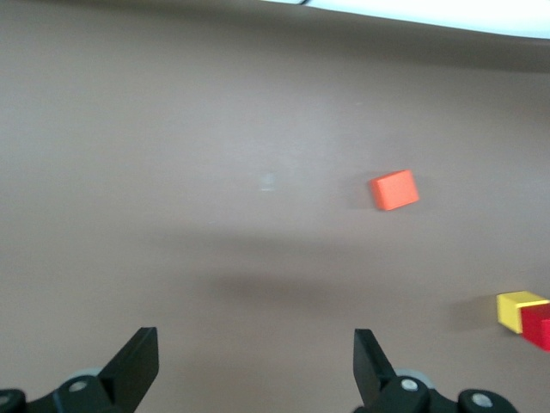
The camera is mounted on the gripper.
Question: Calculate the tool-frame translation, excluding approach, that aligns the gripper with the orange cube at pixel 395,190. [centimeters] Answer in a sentence.
Answer: 18.7 centimeters to the right and 6.2 centimeters up should do it.

Question: How far forward is the orange cube at pixel 395,190, measured from the fingertips along where the gripper points? [centimeters] Tell me briefly.
Answer: 34.1 centimeters in the pointing direction.

